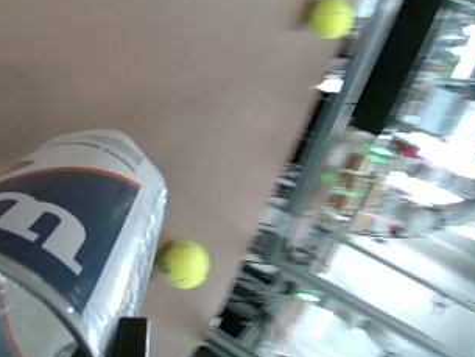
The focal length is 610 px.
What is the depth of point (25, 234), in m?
0.141
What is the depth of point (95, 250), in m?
0.153
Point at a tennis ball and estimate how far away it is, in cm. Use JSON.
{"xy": [182, 261], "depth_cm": 86.2}
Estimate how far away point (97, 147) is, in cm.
24.0
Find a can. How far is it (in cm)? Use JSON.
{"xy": [19, 276], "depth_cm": 12.7}
